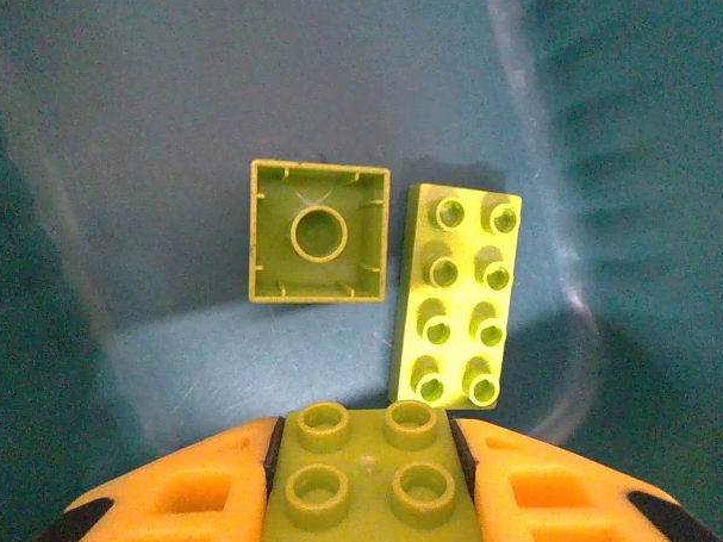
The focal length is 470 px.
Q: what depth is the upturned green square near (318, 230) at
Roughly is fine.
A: 115 millimeters
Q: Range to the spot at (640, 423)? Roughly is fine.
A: 126 millimeters
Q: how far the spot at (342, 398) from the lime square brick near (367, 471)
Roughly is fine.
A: 57 millimeters
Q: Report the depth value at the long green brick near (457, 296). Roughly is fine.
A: 129 millimeters
